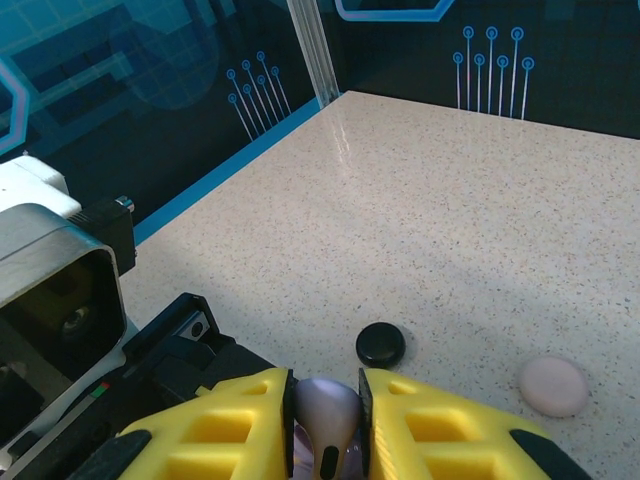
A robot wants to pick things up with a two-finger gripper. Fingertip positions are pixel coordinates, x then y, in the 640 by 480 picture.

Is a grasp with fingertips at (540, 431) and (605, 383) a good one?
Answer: No

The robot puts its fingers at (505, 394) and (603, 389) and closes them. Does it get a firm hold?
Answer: Yes

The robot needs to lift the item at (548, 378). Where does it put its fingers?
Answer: [[507, 371], [602, 409]]

